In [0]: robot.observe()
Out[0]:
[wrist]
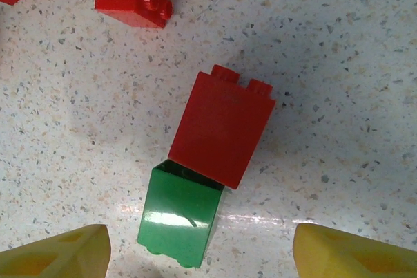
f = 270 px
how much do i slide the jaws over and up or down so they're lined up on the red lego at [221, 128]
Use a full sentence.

Lining the jaws up with the red lego at [221, 128] requires a translation of 0.01 m to the right and 0.03 m up.

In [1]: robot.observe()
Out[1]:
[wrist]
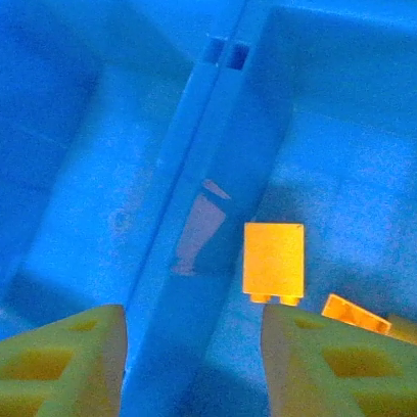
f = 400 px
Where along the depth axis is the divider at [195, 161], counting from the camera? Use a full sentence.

The range from the camera to the divider at [195, 161] is 0.16 m.

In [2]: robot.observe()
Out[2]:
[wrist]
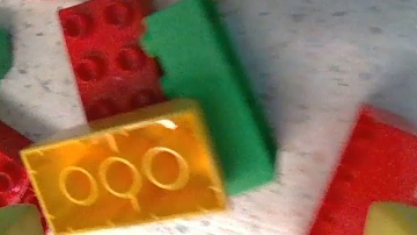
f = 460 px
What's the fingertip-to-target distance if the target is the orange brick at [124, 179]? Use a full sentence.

From the end effector fingertips to the orange brick at [124, 179] it is 0.05 m.

